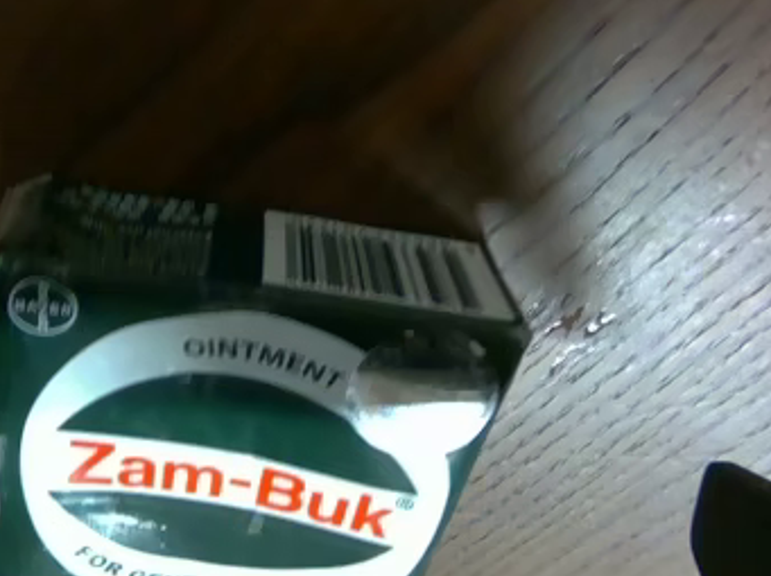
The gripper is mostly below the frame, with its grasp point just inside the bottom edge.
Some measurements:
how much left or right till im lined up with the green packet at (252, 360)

0.5 centimetres left, roughly.

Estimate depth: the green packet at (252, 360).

8.5 centimetres, roughly.

